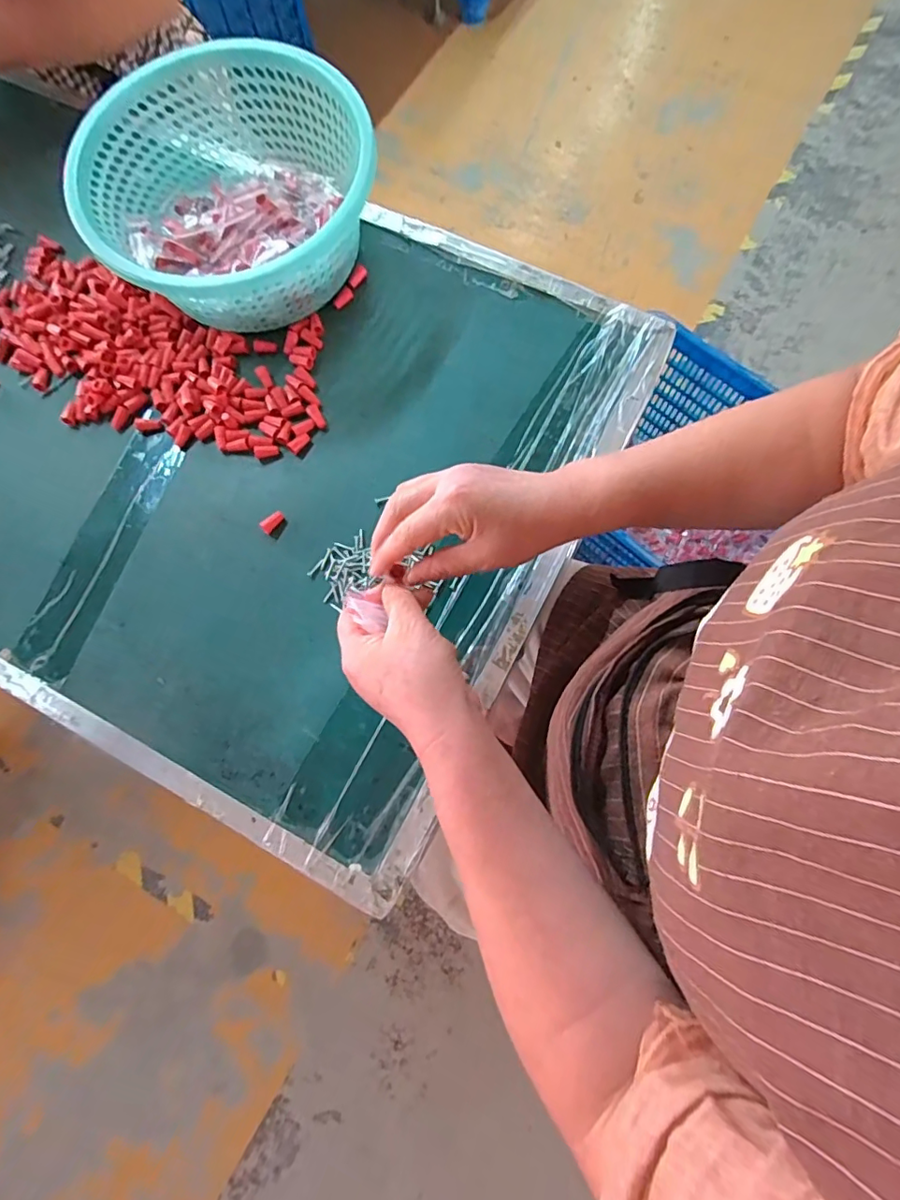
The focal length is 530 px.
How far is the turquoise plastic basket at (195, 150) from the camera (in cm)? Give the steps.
Edges: (63, 181), (373, 181)
Physical span ≈ 30.3 cm
Span in the image = 373 − 63 = 310 px
Depth = focal length × physical span ÷ span in the image = 530 × 30.3 ÷ 310 = 51.8 cm
